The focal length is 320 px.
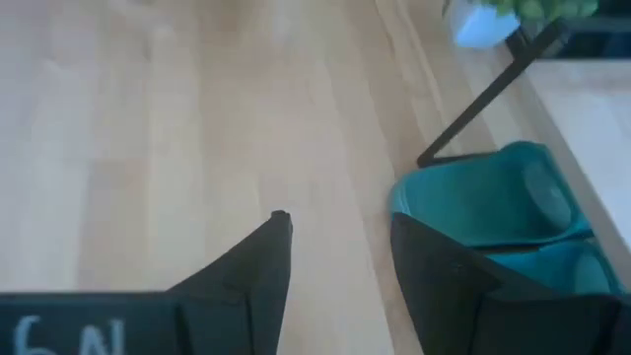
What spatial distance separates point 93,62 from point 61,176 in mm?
120

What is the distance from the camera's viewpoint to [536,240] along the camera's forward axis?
0.955 ft

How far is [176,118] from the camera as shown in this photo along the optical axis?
30.1 cm

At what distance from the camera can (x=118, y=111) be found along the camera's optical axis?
29.2 cm

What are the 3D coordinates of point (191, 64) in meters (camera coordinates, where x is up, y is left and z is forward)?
(0.117, 0.125, 0.330)

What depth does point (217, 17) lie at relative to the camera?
14.25 inches

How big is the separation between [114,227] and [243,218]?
9.9cm

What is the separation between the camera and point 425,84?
15.22 inches

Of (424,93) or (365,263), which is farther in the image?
(424,93)

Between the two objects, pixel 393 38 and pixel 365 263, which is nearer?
pixel 365 263

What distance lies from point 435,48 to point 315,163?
24.3 cm

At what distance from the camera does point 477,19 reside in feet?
1.302

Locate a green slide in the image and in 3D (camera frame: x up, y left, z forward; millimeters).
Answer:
[494, 197], at (-18, -172, 305)

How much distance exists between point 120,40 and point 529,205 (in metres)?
0.437

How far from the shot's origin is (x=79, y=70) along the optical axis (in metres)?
0.301

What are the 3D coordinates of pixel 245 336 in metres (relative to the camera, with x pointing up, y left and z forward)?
(-0.028, 0.012, 0.056)

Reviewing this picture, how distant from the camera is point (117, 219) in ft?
0.837

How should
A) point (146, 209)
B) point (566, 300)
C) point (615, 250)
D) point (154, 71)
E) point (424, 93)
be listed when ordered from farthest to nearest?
1. point (424, 93)
2. point (154, 71)
3. point (146, 209)
4. point (615, 250)
5. point (566, 300)
